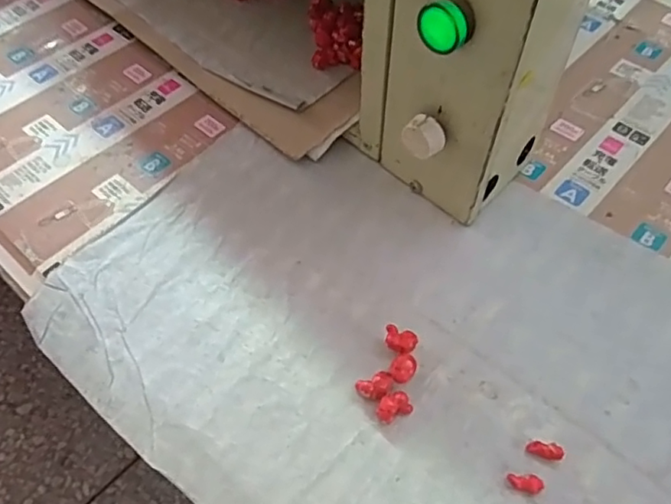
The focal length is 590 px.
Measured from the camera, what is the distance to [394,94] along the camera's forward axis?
0.389 meters

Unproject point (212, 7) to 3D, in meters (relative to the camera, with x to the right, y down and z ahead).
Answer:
(-0.110, -0.219, 0.531)

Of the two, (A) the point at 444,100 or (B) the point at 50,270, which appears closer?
(A) the point at 444,100

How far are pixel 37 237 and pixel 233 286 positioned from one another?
0.474ft

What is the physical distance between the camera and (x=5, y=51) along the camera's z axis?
1.701 feet

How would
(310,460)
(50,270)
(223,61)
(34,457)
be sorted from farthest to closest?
1. (34,457)
2. (223,61)
3. (50,270)
4. (310,460)

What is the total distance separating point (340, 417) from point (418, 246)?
13.2cm

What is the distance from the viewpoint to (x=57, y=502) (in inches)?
38.80

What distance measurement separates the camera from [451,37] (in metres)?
0.309

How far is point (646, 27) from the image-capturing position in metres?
0.542

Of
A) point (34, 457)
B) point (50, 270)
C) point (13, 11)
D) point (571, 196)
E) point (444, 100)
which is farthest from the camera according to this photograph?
point (34, 457)

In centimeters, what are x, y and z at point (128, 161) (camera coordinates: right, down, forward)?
(-15.6, -6.8, 44.7)

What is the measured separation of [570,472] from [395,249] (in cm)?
17.2

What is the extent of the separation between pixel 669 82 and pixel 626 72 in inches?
1.36

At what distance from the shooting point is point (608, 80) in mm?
501

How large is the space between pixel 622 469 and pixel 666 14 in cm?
43.2

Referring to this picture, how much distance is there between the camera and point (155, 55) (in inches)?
20.21

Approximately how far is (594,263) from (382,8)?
215 millimetres

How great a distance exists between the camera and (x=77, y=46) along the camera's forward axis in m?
0.525

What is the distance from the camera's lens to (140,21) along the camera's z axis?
525mm

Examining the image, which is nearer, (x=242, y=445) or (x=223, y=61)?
(x=242, y=445)

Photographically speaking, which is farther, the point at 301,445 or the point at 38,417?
the point at 38,417

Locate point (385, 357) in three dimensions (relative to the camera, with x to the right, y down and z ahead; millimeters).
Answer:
(30, 64, 360)
